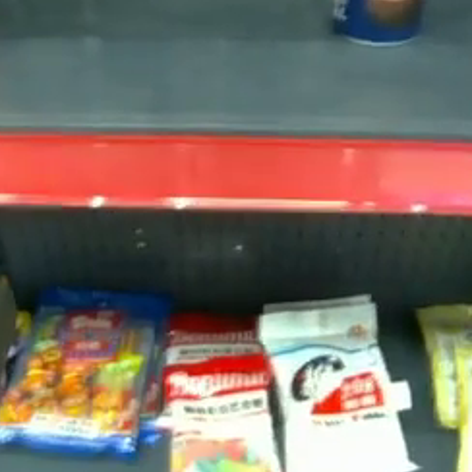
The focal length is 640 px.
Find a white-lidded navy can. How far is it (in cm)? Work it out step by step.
Position in the image: (385, 4)
Edges: (333, 8), (422, 8)
Size in the image = 422 - 333 = 89 px
True size: about 6.4 cm
Distance = focal length * true size / size in the image = 640 * 6.4 / 89 = 46.0 cm
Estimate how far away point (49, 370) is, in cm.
72.5
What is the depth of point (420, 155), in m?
0.357
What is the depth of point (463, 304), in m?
0.830
